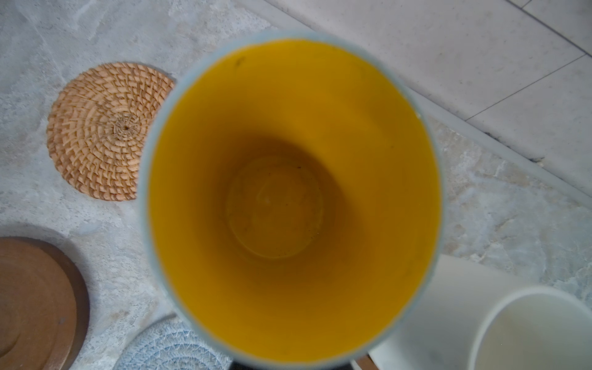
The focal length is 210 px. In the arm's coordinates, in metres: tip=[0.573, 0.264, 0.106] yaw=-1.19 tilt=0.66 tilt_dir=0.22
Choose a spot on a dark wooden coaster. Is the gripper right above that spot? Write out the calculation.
Dark wooden coaster: at (44, 294)
Spot straight below the gripper: (282, 318)
Error right in the image ≈ -0.156 m
Error up in the image ≈ 0.000 m
Image right, in the arm's axes = (cos(yaw), sin(yaw)) = (cos(-1.19), sin(-1.19)) = (0.372, -0.928)
Image up, in the arm's axes = (-sin(yaw), cos(yaw)) = (0.928, 0.372)
Move = error right · image right + error up · image up = -0.156 · (0.372, -0.928) + 0.000 · (0.928, 0.372) = (-0.058, 0.145) m
Target = tip + move = (0.573, 0.264) + (-0.058, 0.145) = (0.515, 0.409) m
Length of the move = √((-0.058)² + 0.145²) = 0.156 m
Lined up (within 0.02 m)? 0.156 ≥ 0.02, so no
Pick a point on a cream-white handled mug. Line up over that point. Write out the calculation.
Cream-white handled mug: at (486, 320)
Spot straight below the gripper: (282, 318)
Error right in the image ≈ 0.085 m
Error up in the image ≈ 0.002 m
Image right, in the arm's axes = (cos(yaw), sin(yaw)) = (cos(-1.19), sin(-1.19)) = (0.372, -0.928)
Image up, in the arm's axes = (-sin(yaw), cos(yaw)) = (0.928, 0.372)
Move = error right · image right + error up · image up = 0.085 · (0.372, -0.928) + 0.002 · (0.928, 0.372) = (0.033, -0.078) m
Target = tip + move = (0.573, 0.264) + (0.033, -0.078) = (0.606, 0.186) m
Length of the move = √(0.033² + (-0.078)²) = 0.085 m
Already lined up (within 0.02 m)? 0.085 ≥ 0.02, so no
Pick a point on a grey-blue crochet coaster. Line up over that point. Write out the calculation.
Grey-blue crochet coaster: at (167, 347)
Spot straight below the gripper: (282, 318)
Error right in the image ≈ -0.076 m
Error up in the image ≈ -0.039 m
Image right, in the arm's axes = (cos(yaw), sin(yaw)) = (cos(-1.19), sin(-1.19)) = (0.372, -0.928)
Image up, in the arm's axes = (-sin(yaw), cos(yaw)) = (0.928, 0.372)
Move = error right · image right + error up · image up = -0.076 · (0.372, -0.928) + (-0.039) · (0.928, 0.372) = (-0.064, 0.056) m
Target = tip + move = (0.573, 0.264) + (-0.064, 0.056) = (0.509, 0.320) m
Length of the move = √((-0.064)² + 0.056²) = 0.085 m
Already lined up (within 0.02 m)? 0.085 ≥ 0.02, so no
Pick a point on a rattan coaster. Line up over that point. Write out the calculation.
Rattan coaster: at (105, 107)
Spot straight below the gripper: (282, 318)
Error right in the image ≈ -0.134 m
Error up in the image ≈ 0.131 m
Image right, in the arm's axes = (cos(yaw), sin(yaw)) = (cos(-1.19), sin(-1.19)) = (0.372, -0.928)
Image up, in the arm's axes = (-sin(yaw), cos(yaw)) = (0.928, 0.372)
Move = error right · image right + error up · image up = -0.134 · (0.372, -0.928) + 0.131 · (0.928, 0.372) = (0.072, 0.173) m
Target = tip + move = (0.573, 0.264) + (0.072, 0.173) = (0.645, 0.437) m
Length of the move = √(0.072² + 0.173²) = 0.187 m
Already lined up (within 0.02 m)? 0.187 ≥ 0.02, so no
